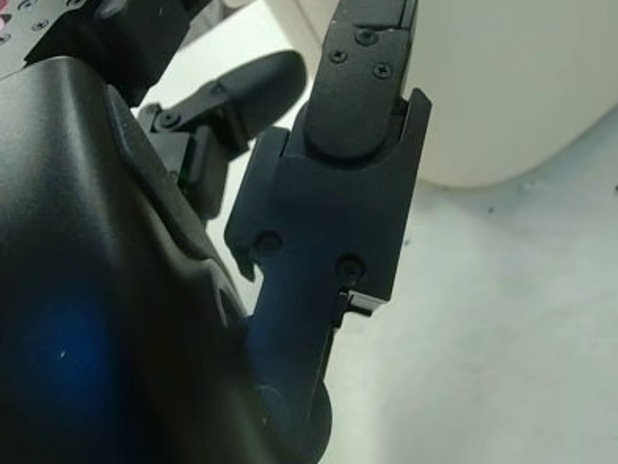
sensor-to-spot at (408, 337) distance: 17.4 cm
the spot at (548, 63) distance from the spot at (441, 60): 3.9 cm
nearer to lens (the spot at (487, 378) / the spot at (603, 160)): the spot at (487, 378)
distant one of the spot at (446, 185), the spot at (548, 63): the spot at (446, 185)
